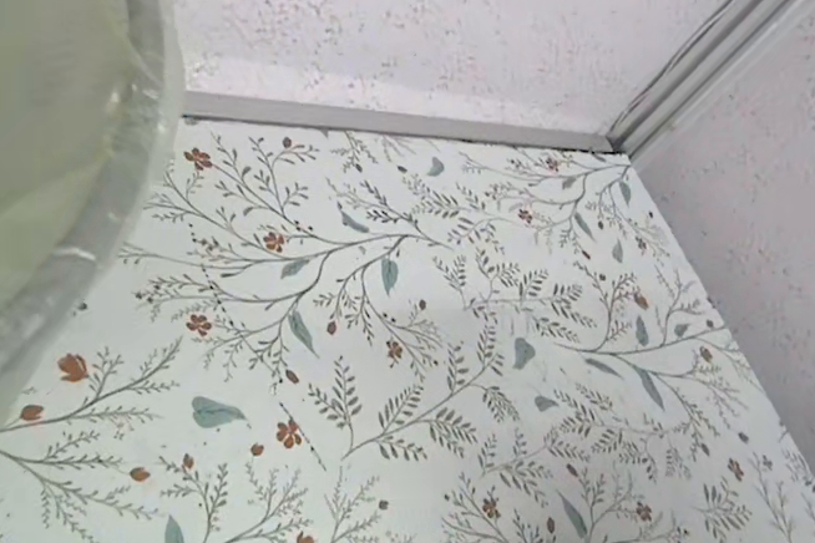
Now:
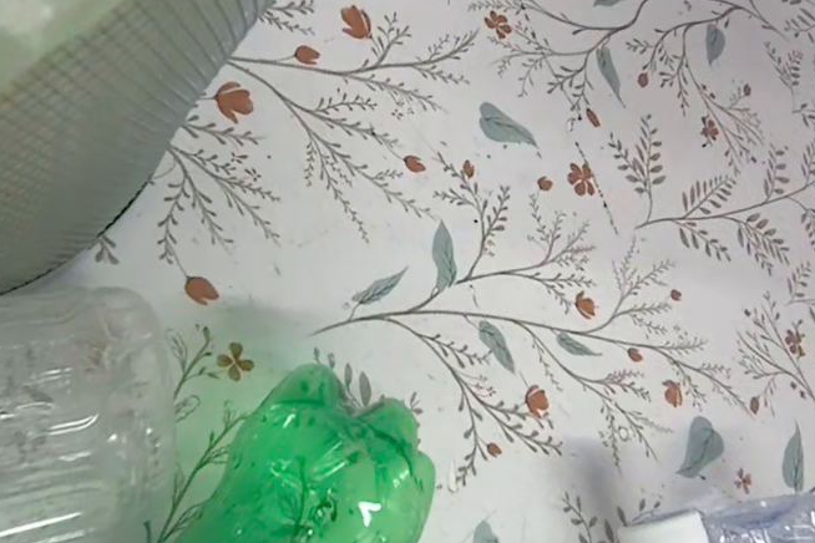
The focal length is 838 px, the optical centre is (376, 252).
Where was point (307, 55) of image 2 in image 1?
[32, 412]
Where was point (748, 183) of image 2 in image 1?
[433, 385]
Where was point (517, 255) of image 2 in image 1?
[241, 521]
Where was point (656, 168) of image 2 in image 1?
[352, 401]
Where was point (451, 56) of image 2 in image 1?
[161, 367]
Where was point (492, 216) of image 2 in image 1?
[214, 494]
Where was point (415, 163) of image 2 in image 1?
[140, 473]
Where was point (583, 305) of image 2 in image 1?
out of view
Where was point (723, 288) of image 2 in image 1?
[423, 483]
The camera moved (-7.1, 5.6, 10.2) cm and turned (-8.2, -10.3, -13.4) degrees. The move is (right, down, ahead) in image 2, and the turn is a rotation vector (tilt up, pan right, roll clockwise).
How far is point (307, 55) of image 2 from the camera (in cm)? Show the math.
In image 1: (32, 412)
Lens distortion: small, but non-square pixels can throw off triangulation
Depth by eye ≈ 33.9 cm
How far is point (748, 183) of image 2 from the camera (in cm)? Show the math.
In image 1: (433, 385)
Lens distortion: small
Corrected for the turn = (433, 385) rotated by (8.2, 10.3, 13.4) degrees = (566, 294)
Parallax in x = 566 - 748 = -182 px
Pixels from centre = 566 - 376 = 190 px
Depth = (focal length * move right - pixels from centre * move ahead) / parallax = (838 * (-7.1) - 190 * 10.2) / (-182) = (-5949.8 - 1938) / (-182) = -7887.8 / (-182) = 43.3 cm
